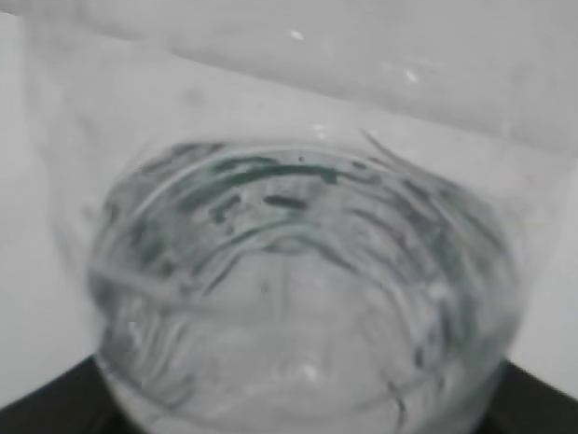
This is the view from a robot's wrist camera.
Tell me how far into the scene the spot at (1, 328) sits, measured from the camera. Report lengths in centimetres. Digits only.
21.2
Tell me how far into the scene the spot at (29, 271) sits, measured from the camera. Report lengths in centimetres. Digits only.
23.9
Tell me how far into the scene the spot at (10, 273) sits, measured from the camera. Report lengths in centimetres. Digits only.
23.7
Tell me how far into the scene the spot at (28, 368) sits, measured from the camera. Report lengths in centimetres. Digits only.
19.7
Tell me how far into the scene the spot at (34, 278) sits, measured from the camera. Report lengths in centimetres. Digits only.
23.5
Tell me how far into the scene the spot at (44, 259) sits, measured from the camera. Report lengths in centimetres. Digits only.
24.6
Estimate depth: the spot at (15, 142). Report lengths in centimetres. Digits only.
33.4
